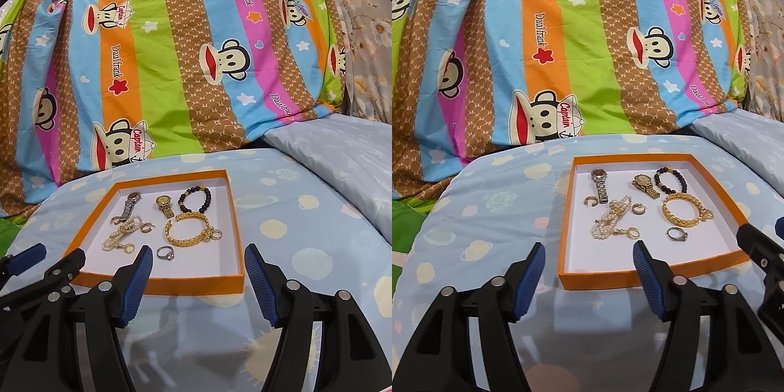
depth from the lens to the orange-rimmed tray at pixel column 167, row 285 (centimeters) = 15.1
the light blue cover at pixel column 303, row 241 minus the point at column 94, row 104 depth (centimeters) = -30.2
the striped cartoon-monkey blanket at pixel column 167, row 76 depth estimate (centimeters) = 53.7
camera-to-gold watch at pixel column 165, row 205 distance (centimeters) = 28.1
